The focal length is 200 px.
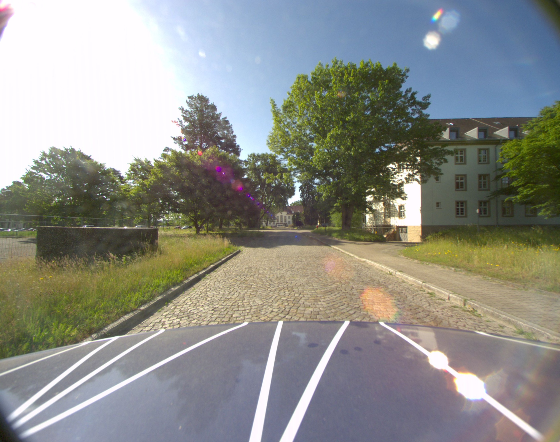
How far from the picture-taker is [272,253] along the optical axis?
11.0 meters

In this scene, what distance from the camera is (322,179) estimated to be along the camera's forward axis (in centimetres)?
2546

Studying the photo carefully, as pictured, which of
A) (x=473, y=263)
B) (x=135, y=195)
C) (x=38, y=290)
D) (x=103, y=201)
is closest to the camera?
(x=38, y=290)

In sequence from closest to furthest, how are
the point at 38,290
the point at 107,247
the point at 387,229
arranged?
the point at 38,290
the point at 107,247
the point at 387,229

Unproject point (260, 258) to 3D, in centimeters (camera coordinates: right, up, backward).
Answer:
(-100, -174, -973)

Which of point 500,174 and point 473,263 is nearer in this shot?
point 473,263

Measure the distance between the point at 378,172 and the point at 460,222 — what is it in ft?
52.4

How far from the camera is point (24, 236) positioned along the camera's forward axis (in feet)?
79.8

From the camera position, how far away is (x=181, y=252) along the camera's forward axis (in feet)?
27.8

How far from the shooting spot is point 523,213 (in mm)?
25839

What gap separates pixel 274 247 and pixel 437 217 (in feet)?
80.0

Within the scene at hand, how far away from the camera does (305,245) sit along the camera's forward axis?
14.8 metres

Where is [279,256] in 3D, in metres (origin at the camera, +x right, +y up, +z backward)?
(-0.08, -1.67, -9.89)

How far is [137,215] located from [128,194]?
5483mm

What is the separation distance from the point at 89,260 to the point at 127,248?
1395 mm

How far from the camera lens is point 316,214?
71.4 metres

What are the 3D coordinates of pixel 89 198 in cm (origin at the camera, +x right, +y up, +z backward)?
(-2339, 297, -2406)

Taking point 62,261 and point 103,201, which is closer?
point 62,261

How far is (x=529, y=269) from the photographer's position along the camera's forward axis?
17.2 ft

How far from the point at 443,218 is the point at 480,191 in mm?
6072

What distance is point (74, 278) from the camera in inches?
161

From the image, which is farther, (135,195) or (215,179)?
(215,179)

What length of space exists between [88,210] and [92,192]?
2.71 meters
